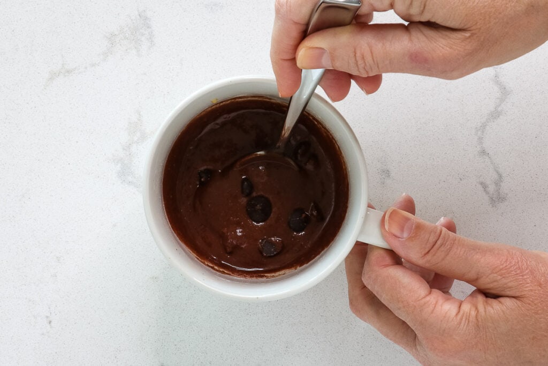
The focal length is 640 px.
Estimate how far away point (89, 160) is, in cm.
32.0
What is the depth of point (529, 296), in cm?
26.6
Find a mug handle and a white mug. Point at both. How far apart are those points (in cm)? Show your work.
Mug handle: at (372, 229), depth ≈ 27.5 cm
White mug: at (301, 276), depth ≈ 27.9 cm
Gap in the image plane ≈ 3.7 cm
Depth gap = 27.9 - 27.5 = 0.4 cm
Straight-line distance = √(gap in the image plane² + depth gap²) = √(3.7² + 0.4²) = 3.7 cm
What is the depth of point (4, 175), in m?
0.323
